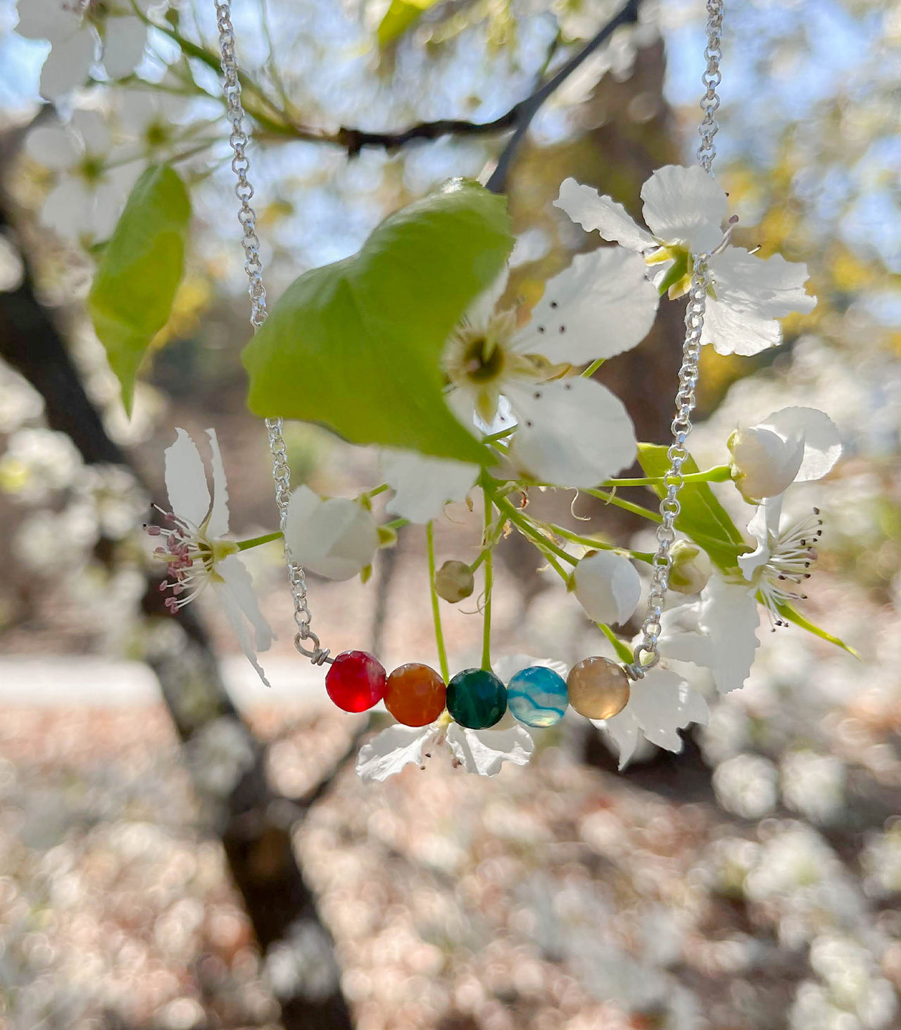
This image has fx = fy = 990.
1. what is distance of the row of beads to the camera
0.093m.
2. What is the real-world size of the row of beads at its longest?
0.029m.
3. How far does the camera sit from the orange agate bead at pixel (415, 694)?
0.096m.
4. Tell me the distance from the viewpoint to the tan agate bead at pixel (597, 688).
0.091m.
